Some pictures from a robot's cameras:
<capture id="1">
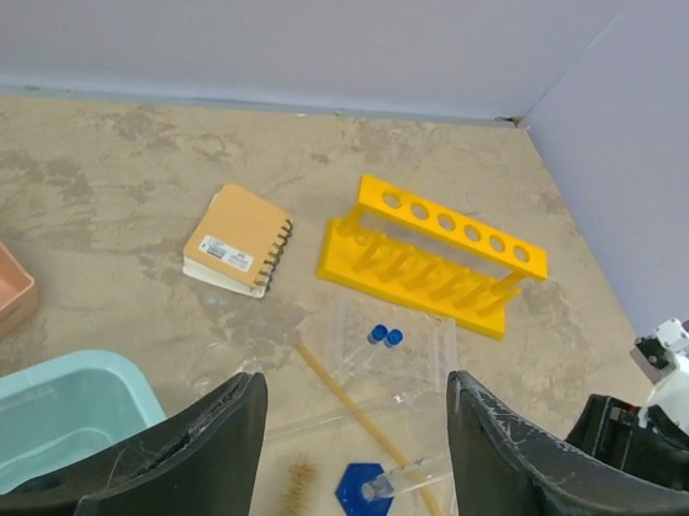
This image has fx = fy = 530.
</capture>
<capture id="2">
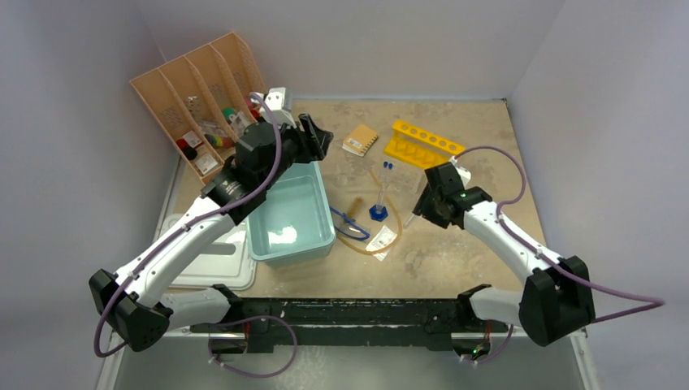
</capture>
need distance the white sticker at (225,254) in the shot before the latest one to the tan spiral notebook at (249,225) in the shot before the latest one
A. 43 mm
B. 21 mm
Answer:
A
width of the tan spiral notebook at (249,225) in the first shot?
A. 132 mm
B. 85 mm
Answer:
B
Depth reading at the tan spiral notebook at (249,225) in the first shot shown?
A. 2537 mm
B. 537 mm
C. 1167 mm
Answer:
B
